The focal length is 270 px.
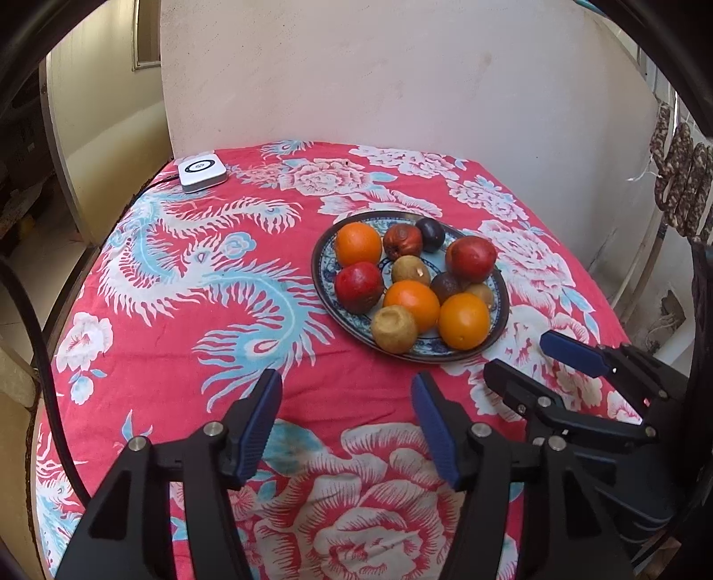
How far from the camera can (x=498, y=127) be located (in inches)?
14.93

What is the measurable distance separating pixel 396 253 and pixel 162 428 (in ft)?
0.63

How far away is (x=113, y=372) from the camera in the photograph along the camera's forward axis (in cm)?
12.9

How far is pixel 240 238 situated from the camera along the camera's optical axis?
0.22 m

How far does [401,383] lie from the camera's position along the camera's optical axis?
0.485ft

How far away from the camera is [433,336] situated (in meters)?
0.17

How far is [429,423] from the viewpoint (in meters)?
0.09

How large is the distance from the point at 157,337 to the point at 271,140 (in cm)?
35.7

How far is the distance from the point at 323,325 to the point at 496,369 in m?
0.11

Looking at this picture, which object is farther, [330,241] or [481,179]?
[481,179]

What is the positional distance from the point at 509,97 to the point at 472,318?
1.626 feet

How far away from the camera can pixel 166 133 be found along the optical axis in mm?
1517

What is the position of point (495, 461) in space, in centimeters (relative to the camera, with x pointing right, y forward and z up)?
(4.3, 5.9, -4.4)

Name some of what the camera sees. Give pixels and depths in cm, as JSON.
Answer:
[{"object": "red floral phoenix-print cloth", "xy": [187, 286], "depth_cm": 18.1}]

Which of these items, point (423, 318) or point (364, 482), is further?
point (423, 318)

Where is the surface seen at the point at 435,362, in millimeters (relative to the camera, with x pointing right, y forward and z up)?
(51, 142, -31)

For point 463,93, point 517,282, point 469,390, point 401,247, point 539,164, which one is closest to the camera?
point 469,390

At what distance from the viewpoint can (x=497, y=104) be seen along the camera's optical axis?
341mm
